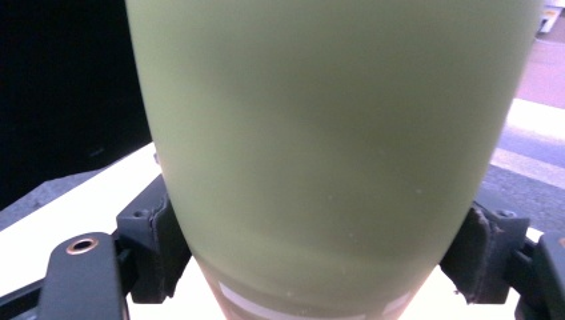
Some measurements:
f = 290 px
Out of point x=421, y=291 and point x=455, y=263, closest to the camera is point x=455, y=263.
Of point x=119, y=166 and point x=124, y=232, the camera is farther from point x=119, y=166.
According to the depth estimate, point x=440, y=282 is 29.3 cm from the camera.
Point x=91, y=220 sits 36.3 cm from the camera.
